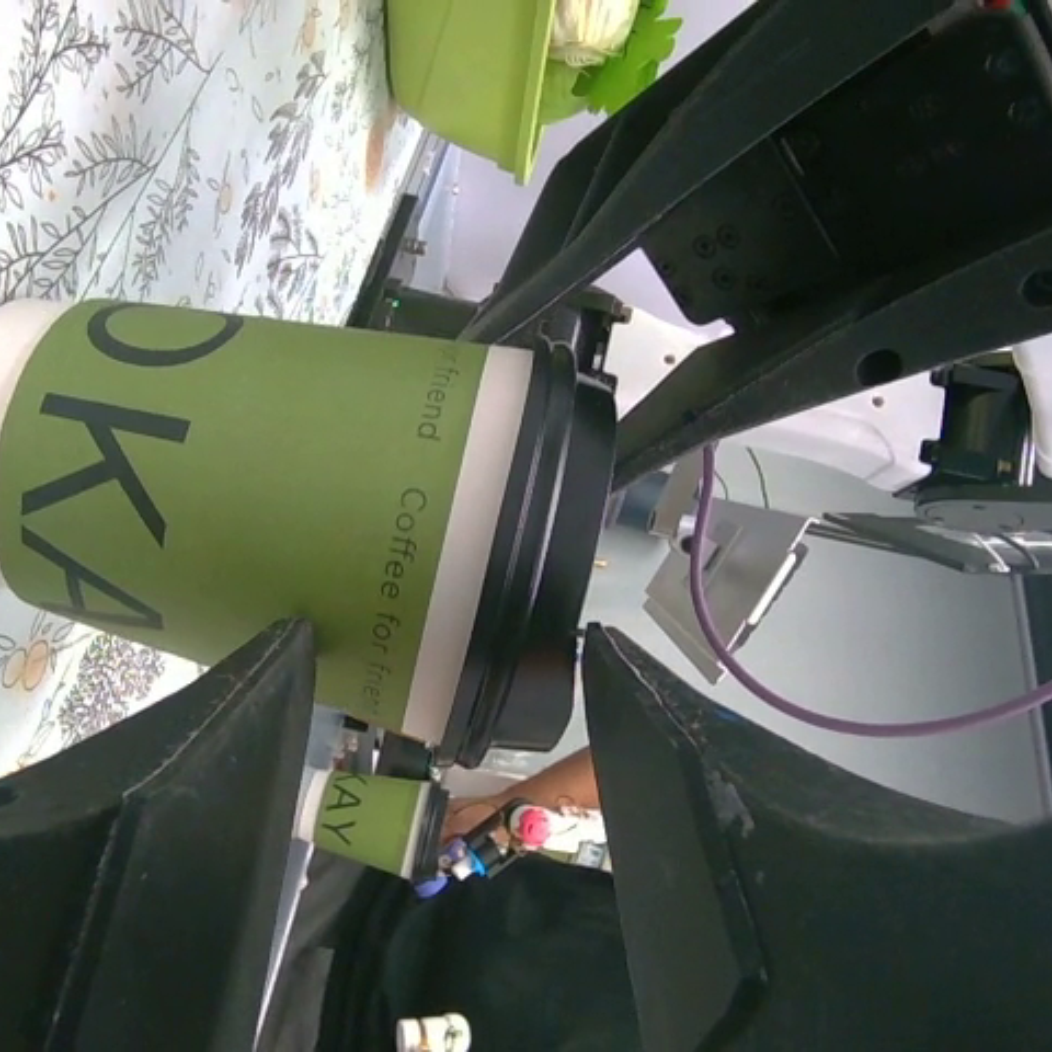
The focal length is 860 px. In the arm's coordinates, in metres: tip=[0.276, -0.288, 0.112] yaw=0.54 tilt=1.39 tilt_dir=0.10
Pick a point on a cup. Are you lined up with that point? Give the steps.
Cup: at (172, 476)
Where the gripper would land, going straight down: (177, 582)
Offset right in the picture ≈ 0.016 m
Offset up in the picture ≈ 0.010 m
Picture right, in the arm's axes = (cos(yaw), sin(yaw)) = (cos(0.54), sin(0.54)) = (0.858, 0.514)
Picture up, in the arm's axes = (-sin(yaw), cos(yaw)) = (-0.514, 0.858)
Move = offset right × picture right + offset up × picture up = 0.016 × (0.858, 0.514) + 0.010 × (-0.514, 0.858) = (0.009, 0.017) m
Target = tip + move = (0.276, -0.288) + (0.009, 0.017) = (0.285, -0.271) m
Length of the move = √(0.009² + 0.017²) = 0.019 m
Lined up (within 0.02 m)? 0.019 < 0.02, so yes
